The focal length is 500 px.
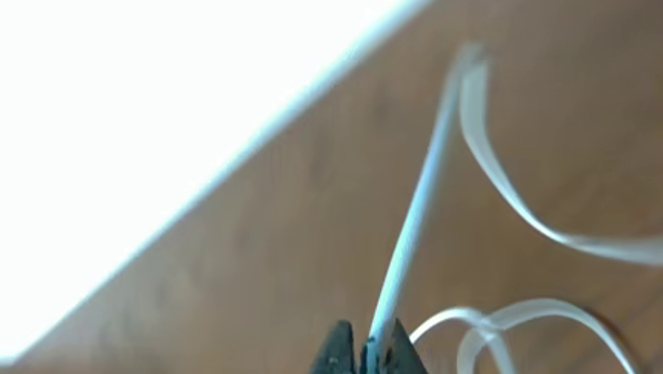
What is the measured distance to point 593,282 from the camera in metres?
0.274

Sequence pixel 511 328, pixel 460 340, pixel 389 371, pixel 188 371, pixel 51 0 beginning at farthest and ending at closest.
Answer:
pixel 188 371 > pixel 51 0 > pixel 460 340 > pixel 511 328 > pixel 389 371

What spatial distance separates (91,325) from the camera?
2.740 ft

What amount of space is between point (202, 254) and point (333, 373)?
55.8 cm

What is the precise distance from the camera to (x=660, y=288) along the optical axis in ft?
0.815

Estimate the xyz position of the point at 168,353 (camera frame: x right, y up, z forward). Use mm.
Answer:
(-200, -205, 624)

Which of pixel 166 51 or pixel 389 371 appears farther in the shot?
pixel 166 51

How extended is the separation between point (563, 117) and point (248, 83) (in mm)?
317

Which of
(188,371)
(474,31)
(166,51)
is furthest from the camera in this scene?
(188,371)

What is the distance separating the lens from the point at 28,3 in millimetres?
397

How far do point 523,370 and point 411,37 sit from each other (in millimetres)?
269

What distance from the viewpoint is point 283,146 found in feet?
1.716

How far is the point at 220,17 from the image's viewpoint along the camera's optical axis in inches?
17.20

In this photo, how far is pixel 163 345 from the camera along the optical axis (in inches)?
25.01

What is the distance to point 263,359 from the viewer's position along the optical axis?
481 mm

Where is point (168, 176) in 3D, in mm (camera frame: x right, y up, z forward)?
(-202, 14, 632)

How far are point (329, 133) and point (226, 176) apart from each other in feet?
0.588

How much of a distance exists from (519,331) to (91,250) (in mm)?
664

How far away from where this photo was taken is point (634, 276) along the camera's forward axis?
0.848 feet

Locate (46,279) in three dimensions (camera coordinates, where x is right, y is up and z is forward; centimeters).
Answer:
(-45.7, -14.8, 81.9)

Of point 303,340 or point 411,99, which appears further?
point 303,340

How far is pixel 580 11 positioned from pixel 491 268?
174mm

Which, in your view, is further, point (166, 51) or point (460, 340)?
point (166, 51)
